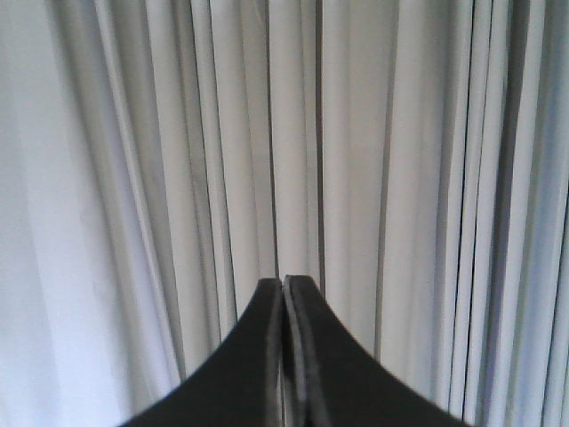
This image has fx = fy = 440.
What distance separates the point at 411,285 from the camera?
About 42 inches

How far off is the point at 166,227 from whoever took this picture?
About 40 inches

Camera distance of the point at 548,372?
About 44 inches

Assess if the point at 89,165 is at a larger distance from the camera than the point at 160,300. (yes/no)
No

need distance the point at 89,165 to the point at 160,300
About 14 inches

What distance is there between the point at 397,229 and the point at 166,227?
About 21 inches

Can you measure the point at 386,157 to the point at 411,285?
About 13 inches

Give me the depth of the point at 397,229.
About 40 inches

